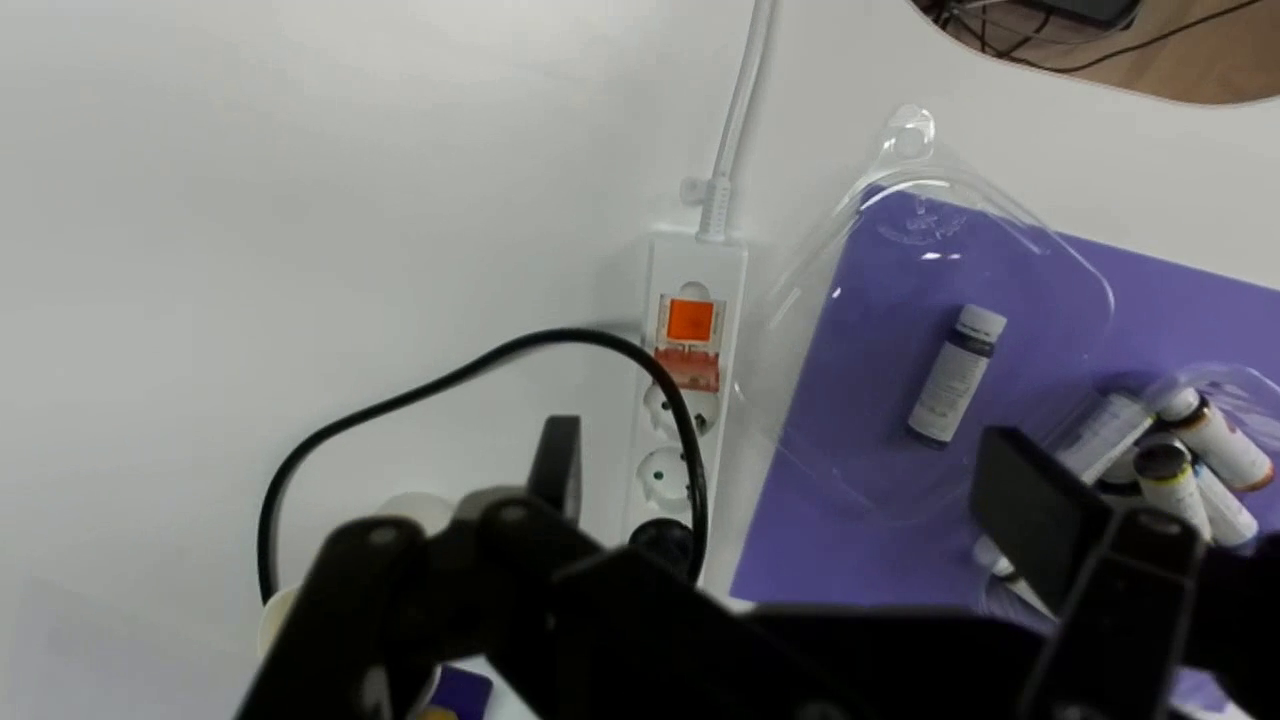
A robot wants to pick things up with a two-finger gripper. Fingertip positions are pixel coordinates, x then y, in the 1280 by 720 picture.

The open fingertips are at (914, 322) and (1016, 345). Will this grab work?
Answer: Yes

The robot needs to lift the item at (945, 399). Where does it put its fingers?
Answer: [[908, 369], [982, 387]]

